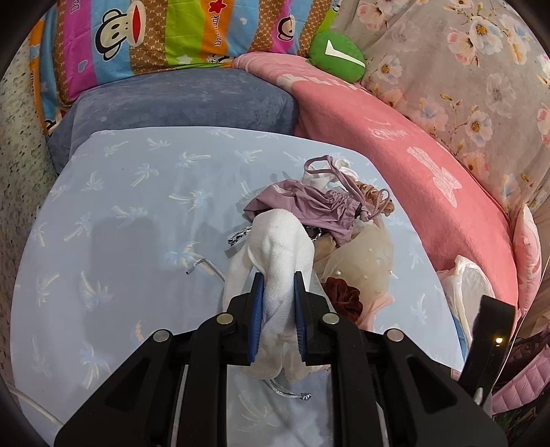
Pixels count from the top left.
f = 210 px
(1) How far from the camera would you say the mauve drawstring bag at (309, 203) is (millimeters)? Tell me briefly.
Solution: Maybe 223 mm.
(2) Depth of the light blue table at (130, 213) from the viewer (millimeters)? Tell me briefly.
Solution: That's 217 mm.
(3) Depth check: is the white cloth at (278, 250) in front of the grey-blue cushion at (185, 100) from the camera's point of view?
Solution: Yes.
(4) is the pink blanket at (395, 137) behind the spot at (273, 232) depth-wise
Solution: Yes.
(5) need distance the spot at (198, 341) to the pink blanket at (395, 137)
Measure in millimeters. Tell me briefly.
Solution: Looks like 680 mm.
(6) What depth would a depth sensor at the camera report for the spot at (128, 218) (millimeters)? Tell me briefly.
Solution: I'd estimate 212 mm.
